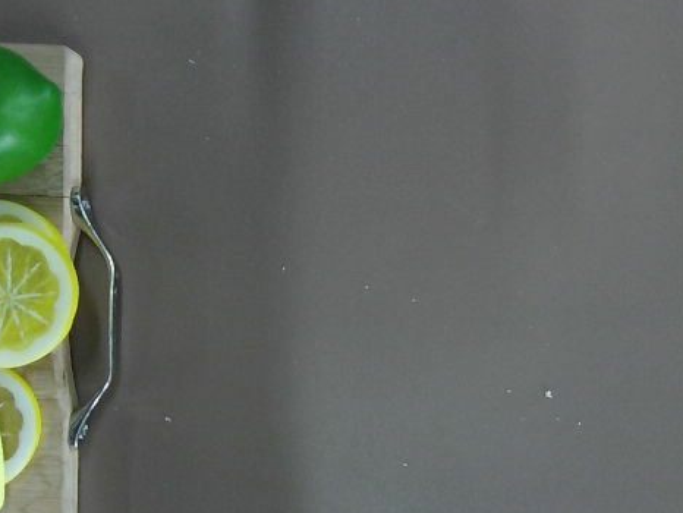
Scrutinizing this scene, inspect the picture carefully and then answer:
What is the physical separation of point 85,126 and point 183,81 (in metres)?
0.049

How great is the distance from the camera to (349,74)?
30.7cm

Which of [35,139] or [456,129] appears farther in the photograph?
[456,129]

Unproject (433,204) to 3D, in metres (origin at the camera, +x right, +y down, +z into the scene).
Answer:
(0.042, -0.024, 0.309)

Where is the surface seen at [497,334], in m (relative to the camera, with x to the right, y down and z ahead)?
(0.072, 0.036, 0.311)

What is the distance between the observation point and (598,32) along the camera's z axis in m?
0.303

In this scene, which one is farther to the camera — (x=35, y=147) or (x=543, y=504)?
(x=543, y=504)

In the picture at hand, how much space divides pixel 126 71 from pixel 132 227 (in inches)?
2.78

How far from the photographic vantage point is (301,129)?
309mm

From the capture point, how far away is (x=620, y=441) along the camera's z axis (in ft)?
1.021

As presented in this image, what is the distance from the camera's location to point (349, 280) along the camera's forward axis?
0.312 metres

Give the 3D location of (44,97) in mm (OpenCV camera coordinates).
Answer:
(-114, -61, 265)

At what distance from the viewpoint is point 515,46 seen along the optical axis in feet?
0.999

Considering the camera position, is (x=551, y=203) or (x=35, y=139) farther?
(x=551, y=203)

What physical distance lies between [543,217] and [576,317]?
1.92 inches

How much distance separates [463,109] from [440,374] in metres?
0.122

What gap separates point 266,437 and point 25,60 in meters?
0.189

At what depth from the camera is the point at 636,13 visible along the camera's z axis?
11.89 inches

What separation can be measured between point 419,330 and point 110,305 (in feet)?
0.464

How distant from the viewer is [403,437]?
12.37 inches

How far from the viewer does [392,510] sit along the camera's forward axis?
12.43 inches
